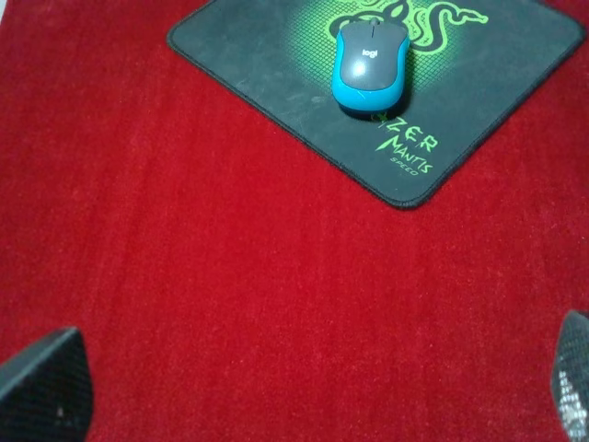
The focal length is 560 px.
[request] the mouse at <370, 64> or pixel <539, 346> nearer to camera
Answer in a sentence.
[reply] Between the mouse at <370, 64> and pixel <539, 346>, the lens is nearest to pixel <539, 346>.
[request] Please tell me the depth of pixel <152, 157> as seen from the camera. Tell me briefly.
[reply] The depth of pixel <152, 157> is 42.7cm.
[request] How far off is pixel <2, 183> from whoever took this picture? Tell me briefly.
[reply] The camera sees pixel <2, 183> at a depth of 42.0cm.
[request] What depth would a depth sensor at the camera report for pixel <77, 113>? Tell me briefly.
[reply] The z-distance from the camera to pixel <77, 113> is 45.2cm.
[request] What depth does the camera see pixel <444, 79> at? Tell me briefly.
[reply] The depth at pixel <444, 79> is 45.3cm.
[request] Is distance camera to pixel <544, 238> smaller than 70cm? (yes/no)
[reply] yes
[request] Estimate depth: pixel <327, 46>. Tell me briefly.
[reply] In camera coordinates, pixel <327, 46> has a depth of 47.7cm.
